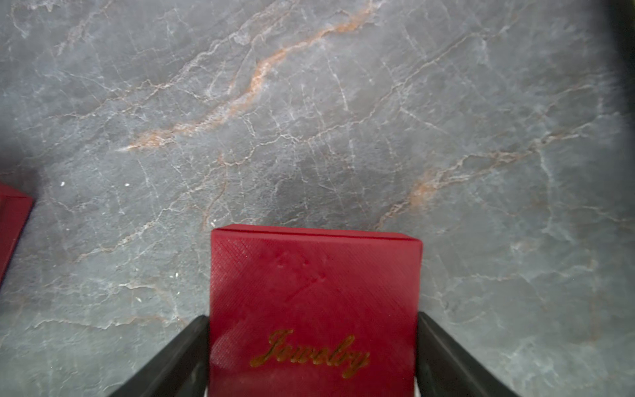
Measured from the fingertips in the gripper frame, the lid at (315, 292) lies 0.00 m to the right, 0.02 m up and 0.00 m back.
